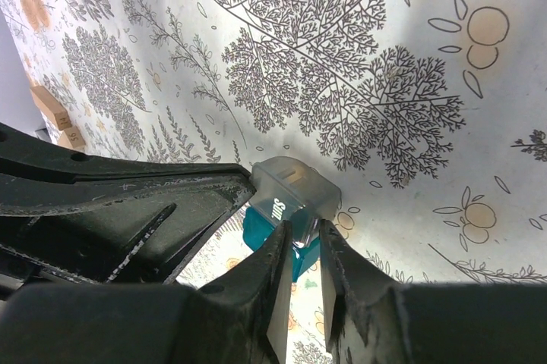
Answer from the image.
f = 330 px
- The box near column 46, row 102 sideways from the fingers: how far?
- left by 0.324 m
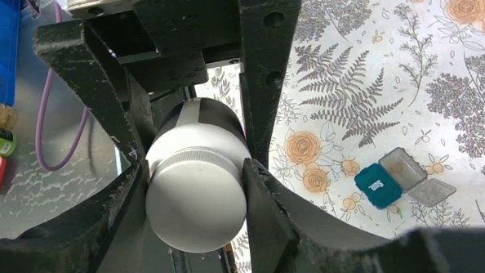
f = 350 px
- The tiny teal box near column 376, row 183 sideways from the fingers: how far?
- right by 0.176 m
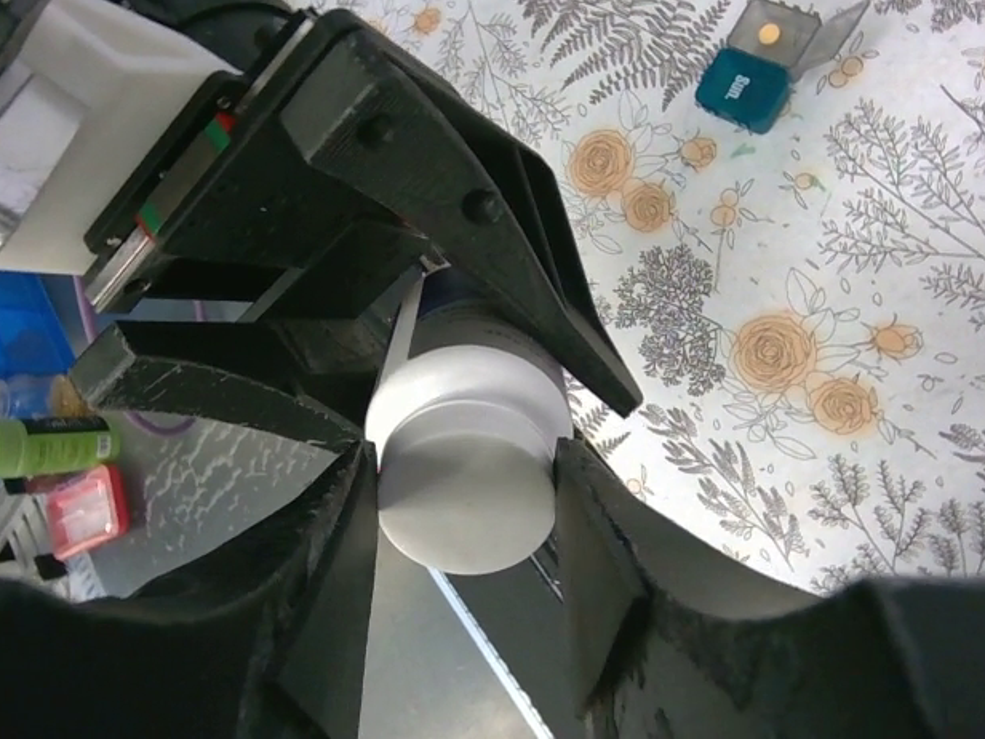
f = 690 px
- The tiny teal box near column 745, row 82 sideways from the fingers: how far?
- right by 0.137 m
